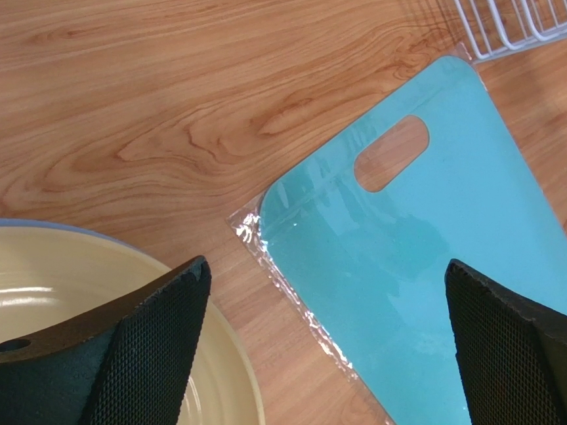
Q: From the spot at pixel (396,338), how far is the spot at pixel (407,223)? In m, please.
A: 0.083 m.
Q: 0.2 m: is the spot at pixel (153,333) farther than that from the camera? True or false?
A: False.
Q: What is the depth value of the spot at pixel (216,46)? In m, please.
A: 0.267 m.
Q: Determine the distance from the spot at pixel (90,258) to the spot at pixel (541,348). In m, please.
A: 0.180 m.
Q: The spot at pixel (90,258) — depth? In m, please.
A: 0.197 m.
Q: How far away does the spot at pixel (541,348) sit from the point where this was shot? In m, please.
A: 0.077 m.
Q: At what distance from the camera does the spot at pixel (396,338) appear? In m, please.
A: 0.293 m.
